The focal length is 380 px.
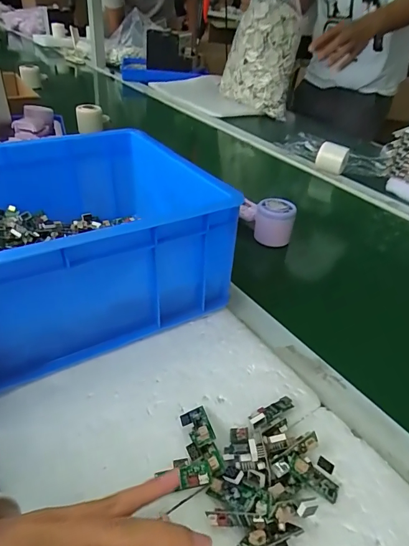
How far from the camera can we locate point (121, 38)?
56.71 inches

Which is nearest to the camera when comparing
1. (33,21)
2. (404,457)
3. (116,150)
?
(404,457)

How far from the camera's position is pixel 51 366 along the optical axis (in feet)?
1.109

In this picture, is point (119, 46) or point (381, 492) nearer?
point (381, 492)

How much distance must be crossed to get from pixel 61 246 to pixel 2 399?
14.4 centimetres

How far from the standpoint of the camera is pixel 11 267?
0.265 metres

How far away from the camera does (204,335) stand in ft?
1.277

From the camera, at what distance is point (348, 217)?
4.096 feet

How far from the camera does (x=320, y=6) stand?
1138 millimetres

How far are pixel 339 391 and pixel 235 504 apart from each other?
0.160 m

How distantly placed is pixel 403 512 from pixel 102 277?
284mm

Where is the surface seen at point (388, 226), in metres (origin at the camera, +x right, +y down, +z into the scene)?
(0.381, -0.095, 0.790)

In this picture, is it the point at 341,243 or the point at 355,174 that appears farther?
the point at 341,243

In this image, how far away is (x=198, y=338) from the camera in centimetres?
38.5

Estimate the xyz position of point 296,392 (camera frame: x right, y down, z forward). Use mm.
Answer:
(82, 107, 340)

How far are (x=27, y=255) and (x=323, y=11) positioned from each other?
1.262 metres

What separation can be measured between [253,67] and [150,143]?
715 millimetres

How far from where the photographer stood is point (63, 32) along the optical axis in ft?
5.981

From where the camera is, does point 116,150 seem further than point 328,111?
No

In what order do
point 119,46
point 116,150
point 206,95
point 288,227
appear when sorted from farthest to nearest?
point 119,46
point 206,95
point 288,227
point 116,150

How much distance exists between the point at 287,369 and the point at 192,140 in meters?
1.236

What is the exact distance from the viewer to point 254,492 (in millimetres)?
248

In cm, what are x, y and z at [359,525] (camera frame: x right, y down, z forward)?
(10.6, 17.3, 25.8)
